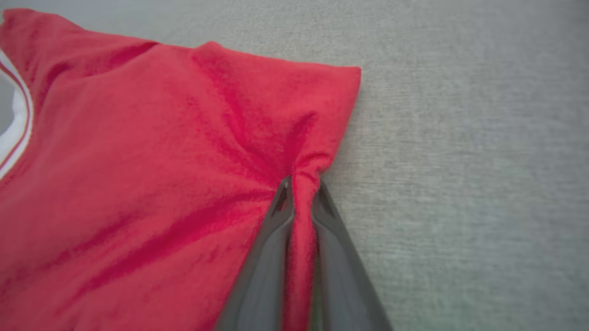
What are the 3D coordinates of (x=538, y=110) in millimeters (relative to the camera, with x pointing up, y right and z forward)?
(24, 111, 98)

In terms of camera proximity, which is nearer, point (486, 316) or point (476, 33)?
point (486, 316)

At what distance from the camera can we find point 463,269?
0.241 feet

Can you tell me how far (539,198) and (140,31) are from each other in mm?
311

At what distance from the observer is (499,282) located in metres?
0.07

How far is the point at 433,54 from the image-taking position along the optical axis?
12.8 cm

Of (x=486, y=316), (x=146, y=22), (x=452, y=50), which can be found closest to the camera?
(x=486, y=316)

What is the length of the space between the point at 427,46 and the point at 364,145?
83 millimetres

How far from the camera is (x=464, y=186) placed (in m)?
0.09

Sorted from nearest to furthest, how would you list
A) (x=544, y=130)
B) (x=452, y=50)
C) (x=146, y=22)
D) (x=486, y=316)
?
1. (x=486, y=316)
2. (x=544, y=130)
3. (x=452, y=50)
4. (x=146, y=22)

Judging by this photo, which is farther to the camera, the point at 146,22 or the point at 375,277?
the point at 146,22

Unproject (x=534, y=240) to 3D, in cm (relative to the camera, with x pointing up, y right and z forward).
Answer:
(-2.6, 8.2, 7.4)

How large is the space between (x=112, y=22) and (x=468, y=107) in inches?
13.32

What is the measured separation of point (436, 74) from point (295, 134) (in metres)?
0.09

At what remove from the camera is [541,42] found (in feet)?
0.40

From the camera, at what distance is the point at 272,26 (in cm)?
17.6

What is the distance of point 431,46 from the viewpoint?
0.13 metres

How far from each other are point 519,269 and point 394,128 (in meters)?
0.07

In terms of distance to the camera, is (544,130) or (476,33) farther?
(476,33)

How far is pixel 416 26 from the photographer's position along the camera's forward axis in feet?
0.48

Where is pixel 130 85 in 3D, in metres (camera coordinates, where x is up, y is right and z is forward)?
(0.040, -0.083, 0.113)

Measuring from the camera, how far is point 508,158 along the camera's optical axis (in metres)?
0.09

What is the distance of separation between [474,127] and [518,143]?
0.058 feet
